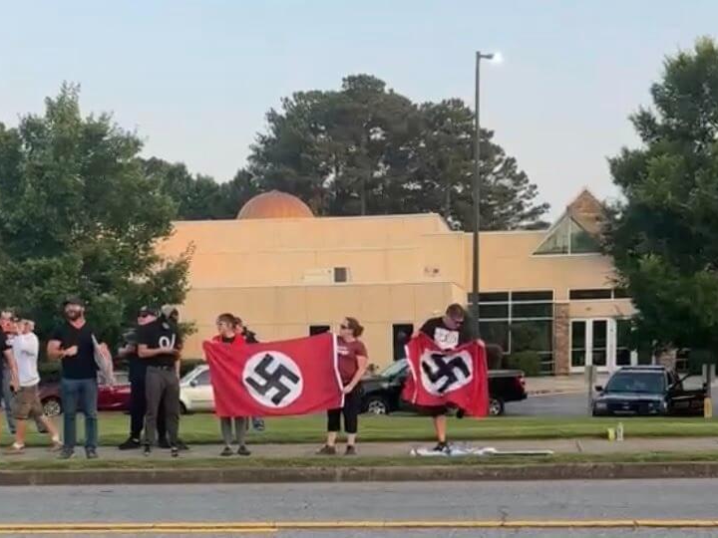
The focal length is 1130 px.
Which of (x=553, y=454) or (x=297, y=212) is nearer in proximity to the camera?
(x=553, y=454)

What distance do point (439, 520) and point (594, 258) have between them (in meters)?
40.7

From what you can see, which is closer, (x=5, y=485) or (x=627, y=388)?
(x=5, y=485)

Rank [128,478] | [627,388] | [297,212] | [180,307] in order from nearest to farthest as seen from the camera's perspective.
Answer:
1. [128,478]
2. [627,388]
3. [180,307]
4. [297,212]

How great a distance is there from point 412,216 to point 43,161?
58.8 ft

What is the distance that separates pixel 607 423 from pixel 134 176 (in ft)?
71.2

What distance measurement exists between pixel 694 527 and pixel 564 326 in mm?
40153

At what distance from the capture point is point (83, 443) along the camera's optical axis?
14.5 metres

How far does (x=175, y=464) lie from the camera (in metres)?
12.5

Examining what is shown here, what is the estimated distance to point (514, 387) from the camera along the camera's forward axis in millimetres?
26176

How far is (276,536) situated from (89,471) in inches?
172

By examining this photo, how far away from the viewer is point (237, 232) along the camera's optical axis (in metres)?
47.6

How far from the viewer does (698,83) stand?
97.4 feet

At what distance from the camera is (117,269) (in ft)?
116

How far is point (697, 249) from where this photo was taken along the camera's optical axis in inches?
1111

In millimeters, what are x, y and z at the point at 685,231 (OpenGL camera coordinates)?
(8067, 924, -28144)

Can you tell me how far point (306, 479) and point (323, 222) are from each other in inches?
1414

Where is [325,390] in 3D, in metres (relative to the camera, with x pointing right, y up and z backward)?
(-0.40, -1.47, -13.73)

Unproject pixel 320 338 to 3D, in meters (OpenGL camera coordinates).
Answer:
(-0.48, -0.86, -14.03)

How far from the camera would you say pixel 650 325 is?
2801 centimetres

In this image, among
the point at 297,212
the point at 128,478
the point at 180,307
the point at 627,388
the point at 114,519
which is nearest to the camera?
the point at 114,519

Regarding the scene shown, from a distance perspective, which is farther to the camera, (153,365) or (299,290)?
(299,290)

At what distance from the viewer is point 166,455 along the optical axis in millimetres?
13306
